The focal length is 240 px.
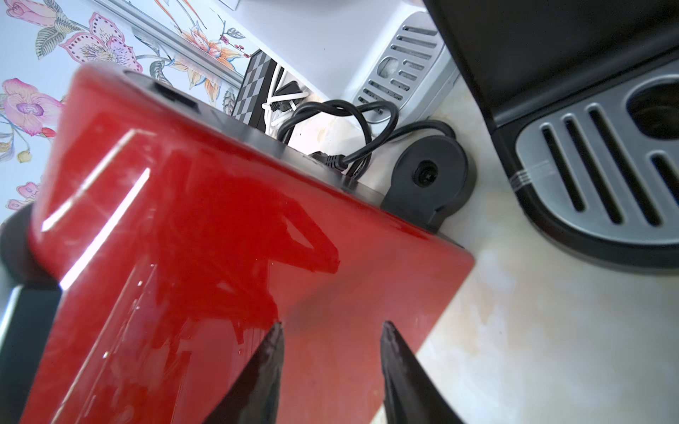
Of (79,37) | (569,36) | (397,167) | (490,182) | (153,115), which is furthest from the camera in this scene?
(79,37)

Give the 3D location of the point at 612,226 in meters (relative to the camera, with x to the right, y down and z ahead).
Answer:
(0.121, 0.009, 0.102)

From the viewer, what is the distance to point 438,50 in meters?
0.19

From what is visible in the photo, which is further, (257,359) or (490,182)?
(490,182)

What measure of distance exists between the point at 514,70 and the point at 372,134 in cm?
12.0

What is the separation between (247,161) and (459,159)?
0.15 m

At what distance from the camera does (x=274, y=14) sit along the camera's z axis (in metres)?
0.21

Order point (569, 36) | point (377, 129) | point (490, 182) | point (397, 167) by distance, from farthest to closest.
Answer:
1. point (377, 129)
2. point (397, 167)
3. point (490, 182)
4. point (569, 36)

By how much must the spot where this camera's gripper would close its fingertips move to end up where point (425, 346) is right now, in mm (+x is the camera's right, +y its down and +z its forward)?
(64, 42, 68)

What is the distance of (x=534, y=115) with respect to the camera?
5.19 inches

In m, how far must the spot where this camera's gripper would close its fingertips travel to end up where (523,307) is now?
0.11

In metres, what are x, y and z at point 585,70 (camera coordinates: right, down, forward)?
(0.127, -0.062, 0.119)

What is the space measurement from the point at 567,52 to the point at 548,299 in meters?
0.12

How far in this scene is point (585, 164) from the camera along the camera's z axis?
11.3cm

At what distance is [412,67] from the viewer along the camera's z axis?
210mm

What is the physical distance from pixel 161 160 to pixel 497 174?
0.610ft

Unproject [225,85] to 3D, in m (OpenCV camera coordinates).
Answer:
(-0.339, -0.351, 0.758)

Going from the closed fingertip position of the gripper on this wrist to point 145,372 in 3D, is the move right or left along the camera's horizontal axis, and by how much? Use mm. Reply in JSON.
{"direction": "left", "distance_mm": 67}

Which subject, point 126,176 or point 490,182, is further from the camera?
point 490,182

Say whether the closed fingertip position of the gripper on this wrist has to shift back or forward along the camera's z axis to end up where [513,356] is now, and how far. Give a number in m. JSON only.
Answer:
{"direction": "forward", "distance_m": 0.036}

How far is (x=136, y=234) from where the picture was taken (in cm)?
7.3

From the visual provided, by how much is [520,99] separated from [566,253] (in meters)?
0.08

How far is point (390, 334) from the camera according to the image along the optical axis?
0.09 m

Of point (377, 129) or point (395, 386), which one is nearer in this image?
point (395, 386)

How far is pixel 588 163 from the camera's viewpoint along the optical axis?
112 millimetres

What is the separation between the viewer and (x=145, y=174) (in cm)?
6.9

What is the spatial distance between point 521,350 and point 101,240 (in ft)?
0.63
